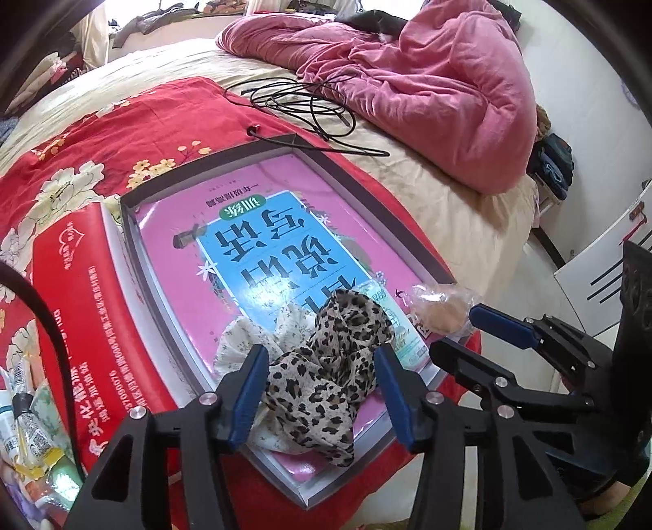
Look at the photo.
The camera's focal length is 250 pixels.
The picture puts pixel (311, 301) at a depth of 20.7 cm.
From the camera's viewpoint, the closer of pixel (520, 210) and pixel (388, 355) is pixel (388, 355).
Pixel (190, 299) and pixel (388, 355) are 15.7 cm apart.
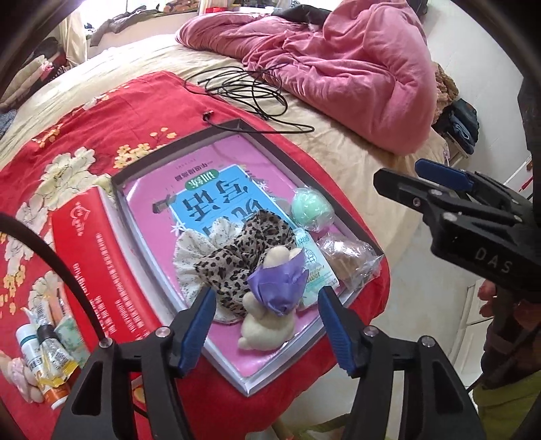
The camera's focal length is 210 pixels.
The picture puts pixel (111, 171) at a depth of 25.3 cm.
From the camera's viewpoint, the closer of pixel (221, 358) and pixel (181, 97) is pixel (221, 358).
Pixel (181, 97) and pixel (315, 92) are 30.9 cm apart.
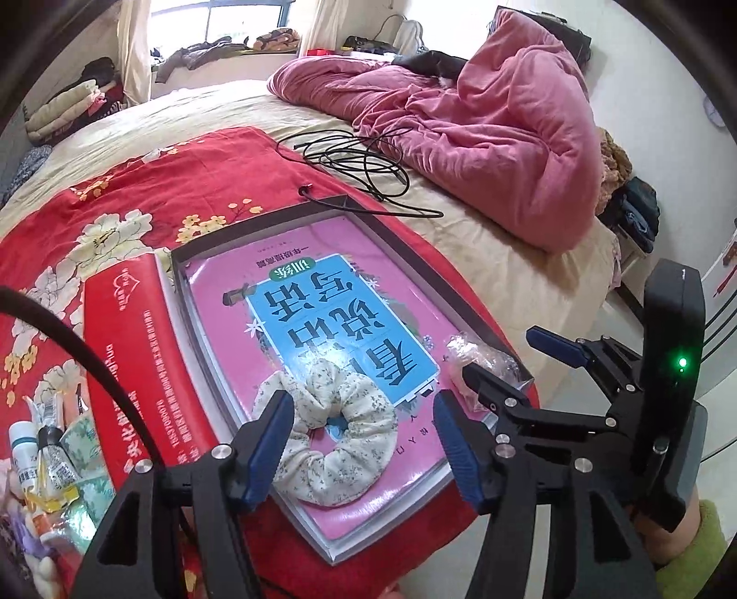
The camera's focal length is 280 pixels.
The picture puts pixel (568, 498) at a depth of 5.5 cm.
From the camera's viewpoint, the closer of pixel (149, 255) and pixel (150, 365) is pixel (150, 365).
Pixel (529, 268) and pixel (339, 467) are 40.1 cm apart.
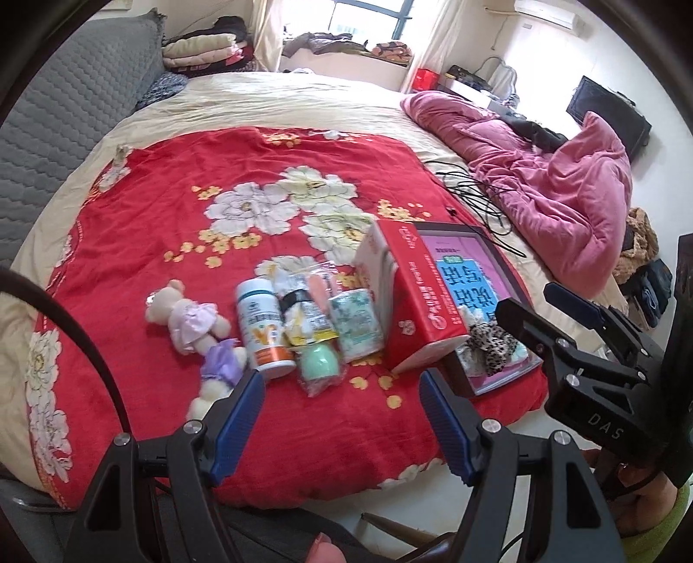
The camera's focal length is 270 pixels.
The picture puts pixel (421, 225) at a depth of 45.7 cm.
From the camera's viewpoint, the closer of pixel (218, 394) and pixel (413, 159) is pixel (218, 394).
Pixel (395, 217) and pixel (310, 102) are 76.5 cm apart.
